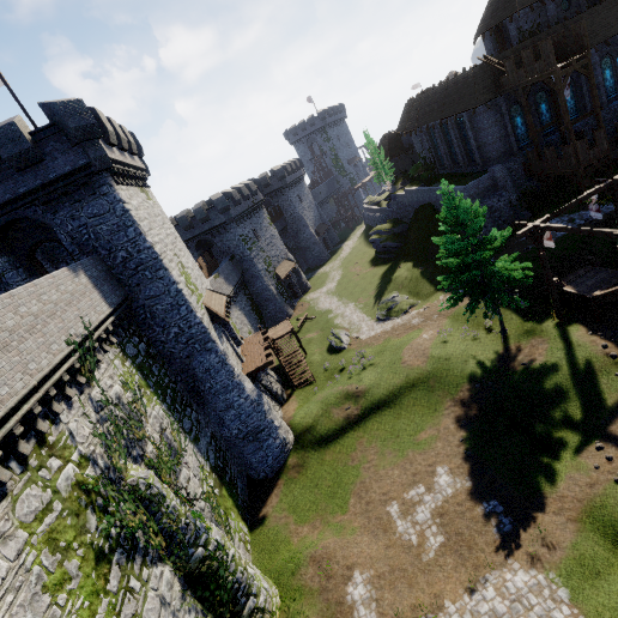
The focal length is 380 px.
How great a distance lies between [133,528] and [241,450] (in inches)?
490

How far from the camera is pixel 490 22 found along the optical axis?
125ft

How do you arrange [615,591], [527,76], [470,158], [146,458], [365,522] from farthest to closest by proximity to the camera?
[470,158], [527,76], [365,522], [146,458], [615,591]

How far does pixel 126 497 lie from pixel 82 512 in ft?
5.31

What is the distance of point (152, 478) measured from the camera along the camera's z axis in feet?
47.9

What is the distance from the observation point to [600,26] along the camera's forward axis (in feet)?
111

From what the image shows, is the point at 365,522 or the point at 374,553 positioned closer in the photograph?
the point at 374,553

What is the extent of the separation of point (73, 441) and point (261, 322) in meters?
35.4

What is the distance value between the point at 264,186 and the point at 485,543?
5685cm

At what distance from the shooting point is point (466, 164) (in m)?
39.8

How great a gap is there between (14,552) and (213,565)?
25.3 feet

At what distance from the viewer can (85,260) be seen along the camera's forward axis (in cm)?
1882

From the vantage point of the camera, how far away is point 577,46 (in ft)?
90.0

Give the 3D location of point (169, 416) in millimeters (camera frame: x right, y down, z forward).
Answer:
(-6490, 4985, 18866)

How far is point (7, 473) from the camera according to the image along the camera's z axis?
385 inches

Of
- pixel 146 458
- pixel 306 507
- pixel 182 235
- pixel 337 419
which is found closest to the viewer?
pixel 146 458

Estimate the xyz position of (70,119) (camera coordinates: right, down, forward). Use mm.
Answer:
(-10902, -8783, 18028)

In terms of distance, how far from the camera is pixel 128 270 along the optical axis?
21.2 meters

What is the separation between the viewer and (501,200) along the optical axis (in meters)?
34.9

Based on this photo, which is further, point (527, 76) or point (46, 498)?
point (527, 76)

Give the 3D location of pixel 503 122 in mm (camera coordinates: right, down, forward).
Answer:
(18554, -17759, 34350)

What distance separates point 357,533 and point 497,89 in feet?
123

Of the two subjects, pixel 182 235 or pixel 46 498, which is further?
pixel 182 235
